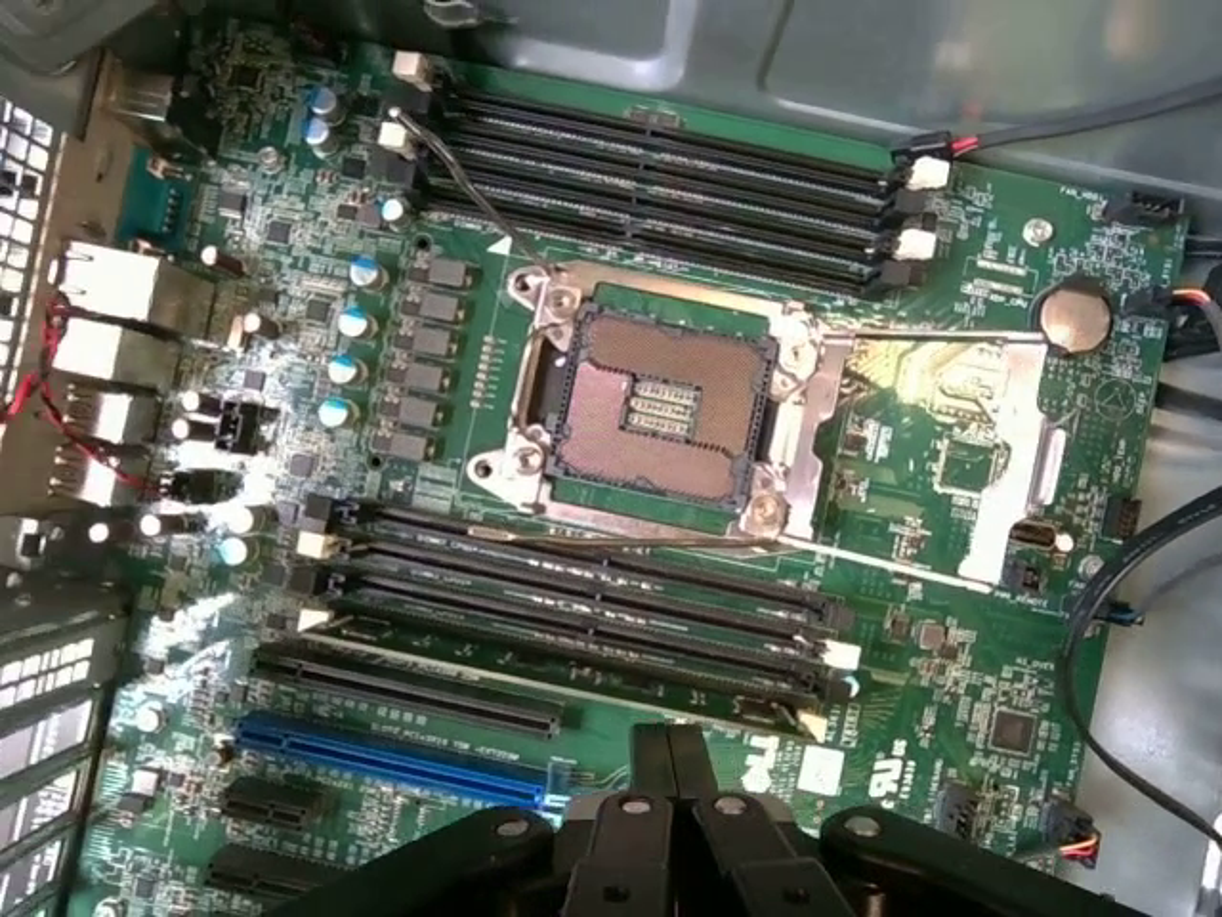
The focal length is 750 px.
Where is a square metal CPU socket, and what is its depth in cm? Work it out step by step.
Position in the image: (663, 400)
Edges: (566, 388), (761, 425)
Apparent size = √((761 − 566)² + (425 − 388)²) = 198 px
Physical size ≈ 5.8 cm
Depth = focal length × physical size / apparent size = 750 × 5.8 / 198 = 22.0 cm
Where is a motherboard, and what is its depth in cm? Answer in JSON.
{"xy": [760, 457], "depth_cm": 22.1}
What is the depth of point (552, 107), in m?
0.221
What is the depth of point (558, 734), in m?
0.222
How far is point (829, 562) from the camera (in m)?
0.222
